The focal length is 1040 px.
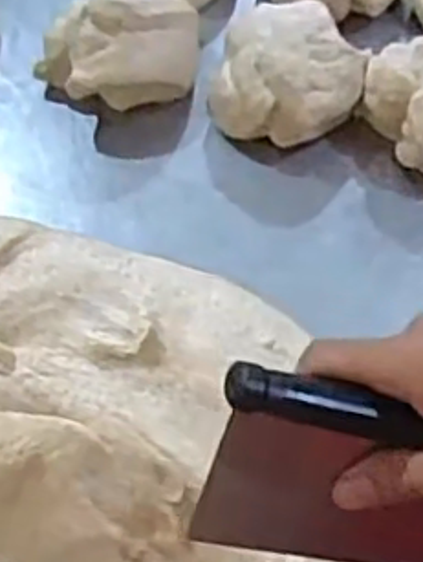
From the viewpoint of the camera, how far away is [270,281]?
2.184 feet

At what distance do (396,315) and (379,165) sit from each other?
10.8 cm

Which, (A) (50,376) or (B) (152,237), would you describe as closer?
(A) (50,376)

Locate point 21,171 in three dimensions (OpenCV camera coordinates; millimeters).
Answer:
(-125, -72, 691)

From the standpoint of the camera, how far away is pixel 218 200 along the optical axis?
69.2cm

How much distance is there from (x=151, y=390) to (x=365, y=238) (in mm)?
190

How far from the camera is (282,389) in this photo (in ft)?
1.467

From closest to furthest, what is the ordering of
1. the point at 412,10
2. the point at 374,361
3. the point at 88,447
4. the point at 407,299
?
the point at 374,361 → the point at 88,447 → the point at 407,299 → the point at 412,10

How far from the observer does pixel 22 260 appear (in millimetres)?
590

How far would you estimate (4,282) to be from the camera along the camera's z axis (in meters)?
0.581

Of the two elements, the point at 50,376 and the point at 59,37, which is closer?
the point at 50,376

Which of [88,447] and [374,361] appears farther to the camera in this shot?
[88,447]

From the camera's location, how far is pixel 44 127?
714 mm

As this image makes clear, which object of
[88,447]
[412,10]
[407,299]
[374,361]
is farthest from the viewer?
[412,10]

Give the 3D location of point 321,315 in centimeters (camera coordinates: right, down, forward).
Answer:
(6.8, 2.2, 66.0)

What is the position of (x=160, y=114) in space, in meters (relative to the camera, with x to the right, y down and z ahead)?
(-0.035, -0.111, 0.717)

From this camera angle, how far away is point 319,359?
461 millimetres

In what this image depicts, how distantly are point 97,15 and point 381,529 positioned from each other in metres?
0.376

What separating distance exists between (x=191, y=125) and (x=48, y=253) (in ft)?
0.544

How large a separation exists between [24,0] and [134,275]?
0.273 meters

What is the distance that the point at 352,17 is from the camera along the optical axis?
75.3 centimetres

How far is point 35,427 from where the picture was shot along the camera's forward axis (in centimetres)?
53.5

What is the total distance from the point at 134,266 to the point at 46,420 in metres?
0.111
